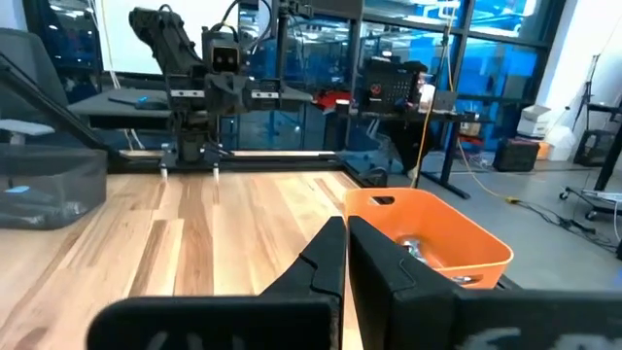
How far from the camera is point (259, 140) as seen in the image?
3672mm

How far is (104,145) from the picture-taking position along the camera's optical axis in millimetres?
646

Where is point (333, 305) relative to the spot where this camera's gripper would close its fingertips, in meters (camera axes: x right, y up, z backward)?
(-0.009, 0.004, 0.074)

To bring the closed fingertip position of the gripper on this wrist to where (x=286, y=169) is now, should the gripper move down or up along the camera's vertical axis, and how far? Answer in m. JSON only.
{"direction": "up", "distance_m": 0.033}

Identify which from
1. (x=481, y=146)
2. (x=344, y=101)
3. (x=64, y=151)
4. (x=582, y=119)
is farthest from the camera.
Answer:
(x=582, y=119)

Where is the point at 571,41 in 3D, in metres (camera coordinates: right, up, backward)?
(3.614, 1.904, -4.421)

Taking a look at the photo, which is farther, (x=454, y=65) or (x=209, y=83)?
(x=454, y=65)

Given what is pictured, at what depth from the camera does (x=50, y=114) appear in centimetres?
59.0

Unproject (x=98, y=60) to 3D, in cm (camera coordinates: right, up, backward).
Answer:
(-206.9, 108.8, -295.3)

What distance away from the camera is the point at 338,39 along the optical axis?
12.220 feet

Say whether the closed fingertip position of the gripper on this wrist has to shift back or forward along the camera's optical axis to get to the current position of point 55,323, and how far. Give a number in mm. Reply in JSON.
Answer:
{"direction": "forward", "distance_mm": 188}

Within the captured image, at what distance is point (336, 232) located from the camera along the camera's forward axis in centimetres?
8.9

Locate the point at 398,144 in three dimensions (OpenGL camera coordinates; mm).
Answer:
(903, 344, -3470)

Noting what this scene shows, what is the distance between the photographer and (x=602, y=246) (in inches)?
94.21

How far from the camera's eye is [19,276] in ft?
1.150

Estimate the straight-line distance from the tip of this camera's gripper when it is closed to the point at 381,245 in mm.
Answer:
30

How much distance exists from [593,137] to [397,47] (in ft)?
11.356

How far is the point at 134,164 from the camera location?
67.0 cm

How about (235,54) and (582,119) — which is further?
(582,119)

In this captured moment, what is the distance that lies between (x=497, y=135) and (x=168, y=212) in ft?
18.079

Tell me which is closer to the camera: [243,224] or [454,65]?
[243,224]

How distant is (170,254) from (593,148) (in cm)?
622.7

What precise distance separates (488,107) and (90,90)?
5189 mm

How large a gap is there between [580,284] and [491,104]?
11.708 ft

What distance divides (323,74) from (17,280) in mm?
3718

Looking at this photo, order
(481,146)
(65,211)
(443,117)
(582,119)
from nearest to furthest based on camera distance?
(65,211)
(443,117)
(481,146)
(582,119)

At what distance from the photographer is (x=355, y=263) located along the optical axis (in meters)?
0.085
